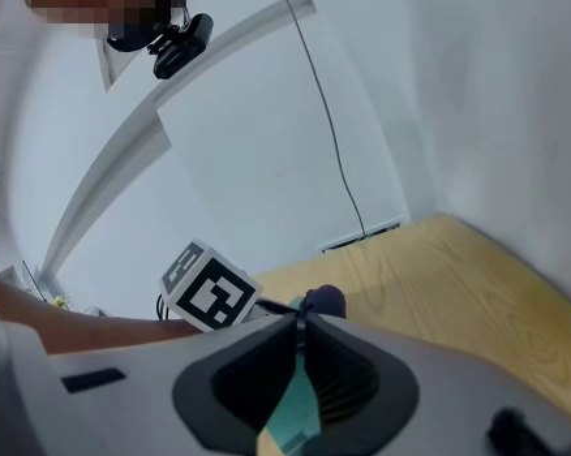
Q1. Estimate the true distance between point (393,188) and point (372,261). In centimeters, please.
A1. 30.6

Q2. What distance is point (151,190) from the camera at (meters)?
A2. 0.886

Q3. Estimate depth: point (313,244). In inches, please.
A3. 28.3

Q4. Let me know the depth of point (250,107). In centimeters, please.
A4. 57.0

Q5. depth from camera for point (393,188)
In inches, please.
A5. 23.1

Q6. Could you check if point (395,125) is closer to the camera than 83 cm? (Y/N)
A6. Y

